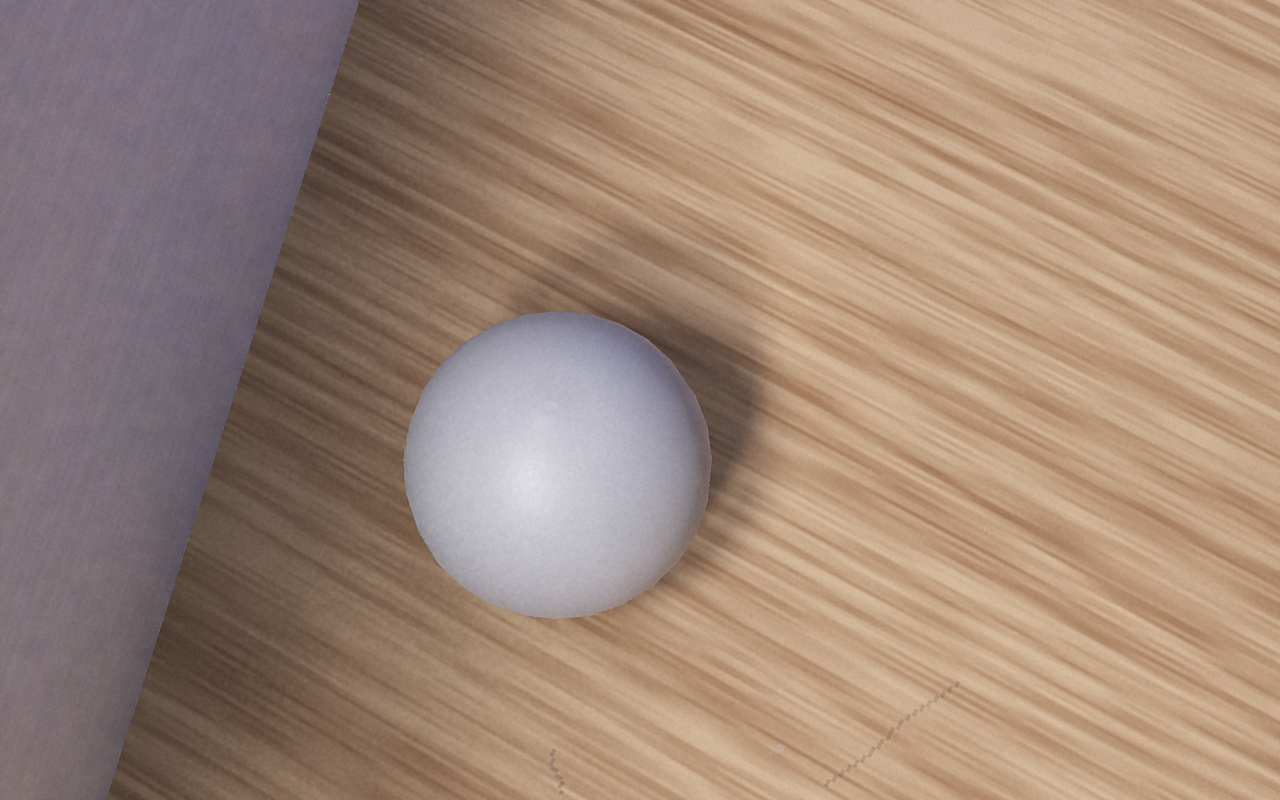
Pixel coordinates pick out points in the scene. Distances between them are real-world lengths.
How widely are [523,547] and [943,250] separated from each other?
12.4cm

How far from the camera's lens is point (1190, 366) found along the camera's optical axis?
1.296 ft

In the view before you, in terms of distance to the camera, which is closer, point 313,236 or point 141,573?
point 141,573

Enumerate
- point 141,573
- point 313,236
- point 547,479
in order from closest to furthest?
point 547,479, point 141,573, point 313,236

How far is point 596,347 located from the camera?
34.1 centimetres

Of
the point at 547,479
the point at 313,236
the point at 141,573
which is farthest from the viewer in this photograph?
the point at 313,236

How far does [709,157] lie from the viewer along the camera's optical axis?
414 millimetres

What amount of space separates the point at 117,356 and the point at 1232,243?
228 millimetres

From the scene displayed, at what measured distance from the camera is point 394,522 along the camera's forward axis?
38.4 cm

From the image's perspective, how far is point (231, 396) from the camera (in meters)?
0.392

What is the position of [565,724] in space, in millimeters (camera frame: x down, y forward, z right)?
(62, 369, -14)

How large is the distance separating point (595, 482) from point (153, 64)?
0.329 feet

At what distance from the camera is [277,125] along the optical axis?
387 millimetres

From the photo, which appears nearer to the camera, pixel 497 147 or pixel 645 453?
pixel 645 453

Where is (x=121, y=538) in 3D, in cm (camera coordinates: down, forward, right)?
(2.5, 34.4, -9.2)

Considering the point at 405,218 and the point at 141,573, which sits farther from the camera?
the point at 405,218

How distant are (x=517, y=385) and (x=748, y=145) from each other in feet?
0.347

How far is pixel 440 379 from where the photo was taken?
34.6cm

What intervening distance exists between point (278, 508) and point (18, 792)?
85mm

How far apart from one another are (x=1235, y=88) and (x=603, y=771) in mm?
201

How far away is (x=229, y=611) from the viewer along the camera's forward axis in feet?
1.238

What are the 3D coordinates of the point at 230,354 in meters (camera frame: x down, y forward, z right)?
(-0.009, 0.386, -0.082)

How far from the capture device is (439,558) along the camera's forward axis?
1.144 feet
